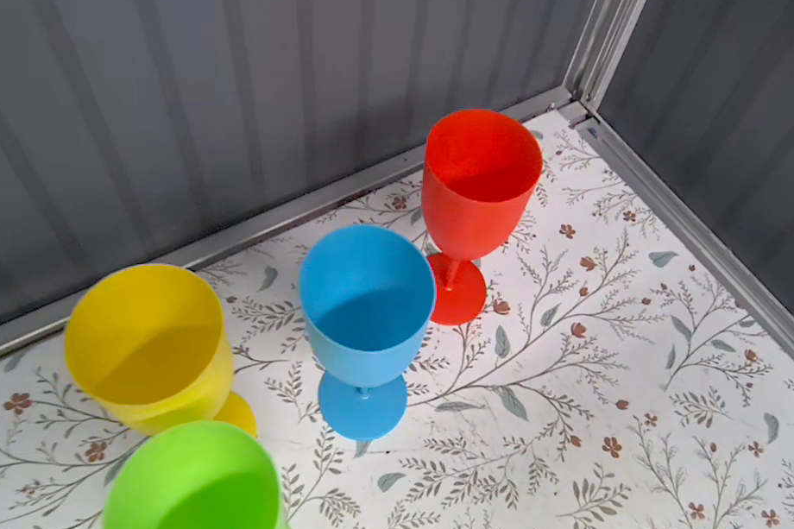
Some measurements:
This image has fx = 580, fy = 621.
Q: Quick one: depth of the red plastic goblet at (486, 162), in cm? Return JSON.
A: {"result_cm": 44.8}
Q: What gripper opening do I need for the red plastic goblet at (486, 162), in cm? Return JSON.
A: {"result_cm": 6.6}
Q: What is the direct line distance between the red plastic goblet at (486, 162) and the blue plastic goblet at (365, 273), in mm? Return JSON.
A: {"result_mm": 131}
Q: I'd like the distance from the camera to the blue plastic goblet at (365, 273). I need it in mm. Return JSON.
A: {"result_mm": 401}
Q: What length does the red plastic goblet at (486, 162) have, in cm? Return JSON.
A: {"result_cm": 18.2}
